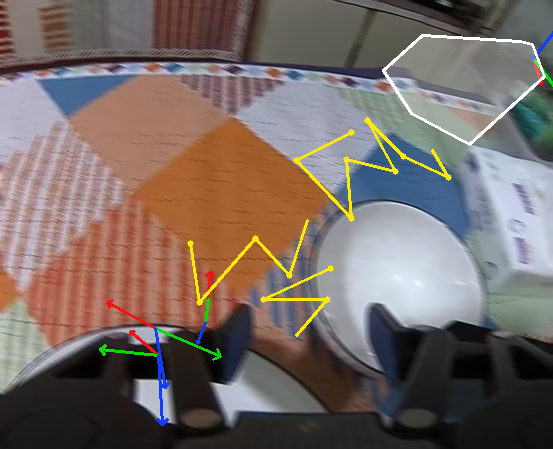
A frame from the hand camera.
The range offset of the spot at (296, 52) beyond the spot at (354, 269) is 0.881 m.
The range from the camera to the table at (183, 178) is 0.298 m.
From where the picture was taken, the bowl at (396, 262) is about 0.254 m away.
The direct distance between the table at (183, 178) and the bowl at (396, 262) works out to 0.180 m.
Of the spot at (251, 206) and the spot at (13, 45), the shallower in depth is the spot at (251, 206).
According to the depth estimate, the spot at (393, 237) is 0.249 m from the camera.
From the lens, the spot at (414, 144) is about 0.371 m away.
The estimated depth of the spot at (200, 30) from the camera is 1.021 m.
